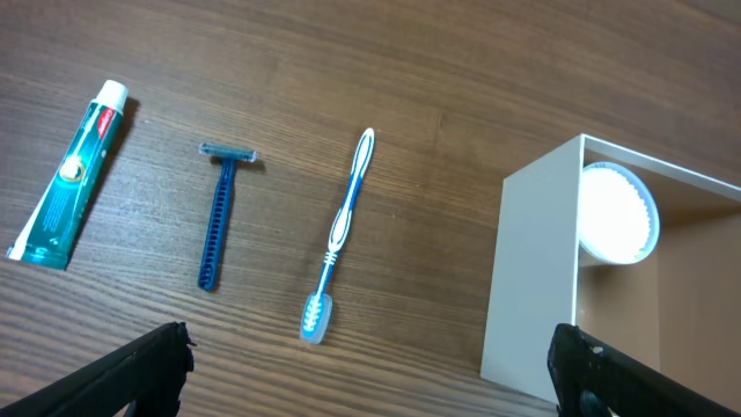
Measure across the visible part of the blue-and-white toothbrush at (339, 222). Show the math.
Physical size ≈ 17.9 cm
Opposite edges: (309, 342), (362, 135)
Size in the image = √((362 - 309)² + (342 - 135)²) = 214 px
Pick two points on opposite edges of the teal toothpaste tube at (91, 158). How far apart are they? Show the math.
Physical size ≈ 13.7 cm
Opposite edges: (34, 262), (126, 96)
Size in the image = √((126 - 34)² + (262 - 96)²) = 190 px
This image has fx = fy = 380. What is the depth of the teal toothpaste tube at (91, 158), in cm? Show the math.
Depth = focal length × physical size / size in the image = 380 × 13.7 / 190 = 27.4 cm
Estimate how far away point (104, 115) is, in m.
0.280
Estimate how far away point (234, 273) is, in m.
0.290
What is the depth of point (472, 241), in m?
0.341
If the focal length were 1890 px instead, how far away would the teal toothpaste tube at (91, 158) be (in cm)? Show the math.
Depth = focal length × physical size / size in the image = 1890 × 13.7 / 190 = 136.3 cm
